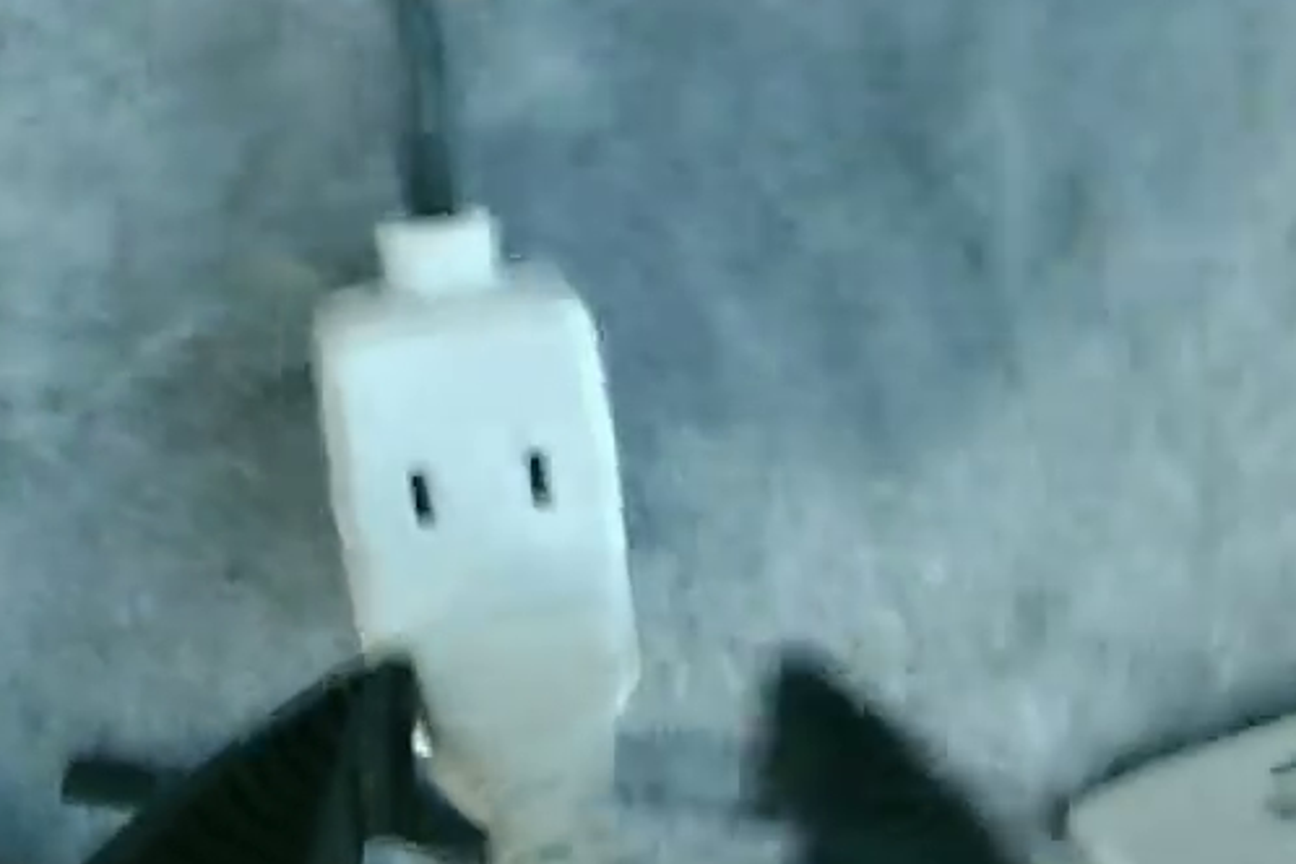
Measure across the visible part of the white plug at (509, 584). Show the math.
Actual span ≈ 3.0 cm
Endpoints: (353, 604), (625, 570)
Span in pixels = √((625 - 353)² + (604 - 570)²) = 274 px
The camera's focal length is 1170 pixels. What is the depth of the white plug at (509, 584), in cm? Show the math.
Depth = focal length · actual span / span in pixels = 1170 · 3.0 / 274 = 12.8 cm
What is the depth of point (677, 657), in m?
0.15
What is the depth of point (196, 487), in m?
0.13
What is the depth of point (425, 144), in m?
0.12
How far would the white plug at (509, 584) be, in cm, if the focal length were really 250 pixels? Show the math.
Depth = focal length · actual span / span in pixels = 250 · 3.0 / 274 = 2.7 cm
